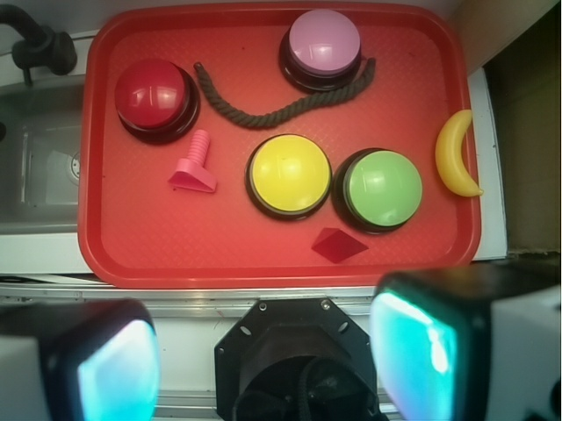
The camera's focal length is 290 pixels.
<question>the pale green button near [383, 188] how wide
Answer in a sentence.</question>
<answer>That'd be about 7.1cm.</answer>
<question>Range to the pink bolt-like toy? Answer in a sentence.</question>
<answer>I'd say 26.8cm.</answer>
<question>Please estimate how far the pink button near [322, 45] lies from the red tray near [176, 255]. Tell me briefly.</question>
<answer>Roughly 25.2cm in a straight line.</answer>
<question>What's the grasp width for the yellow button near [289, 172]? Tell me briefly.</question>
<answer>About 7.7cm, judging by the image.</answer>
